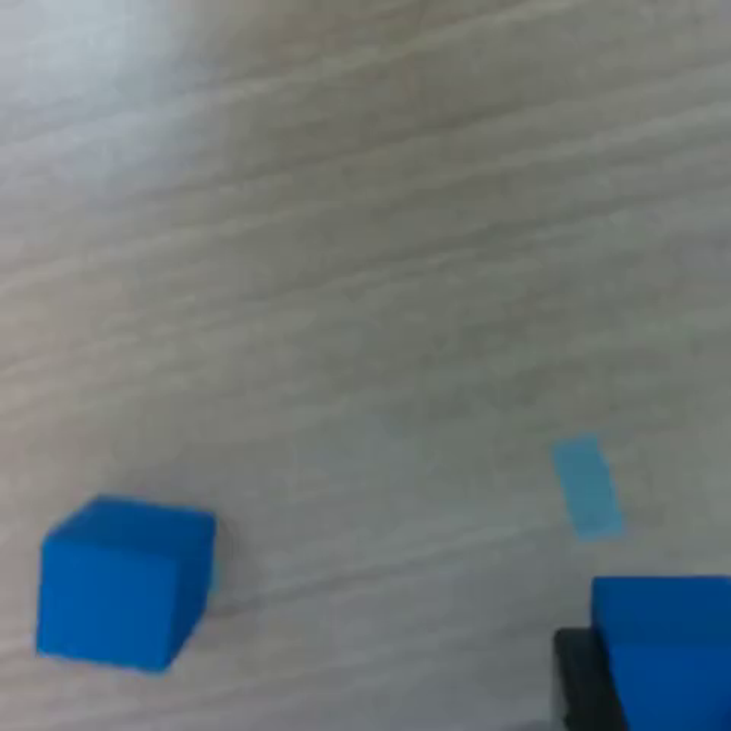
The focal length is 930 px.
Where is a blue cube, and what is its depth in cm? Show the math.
Pixel: (127, 567)
Edge pixels: (41, 569), (206, 596)
Apparent size = √((206 - 41)² + (596 - 569)²) = 167 px
Real size ≈ 3.4 cm
Distance = focal length × real size / apparent size = 930 × 3.4 / 167 = 18.9 cm
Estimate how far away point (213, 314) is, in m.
0.19
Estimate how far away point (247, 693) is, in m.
0.21
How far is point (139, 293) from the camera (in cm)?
18.9
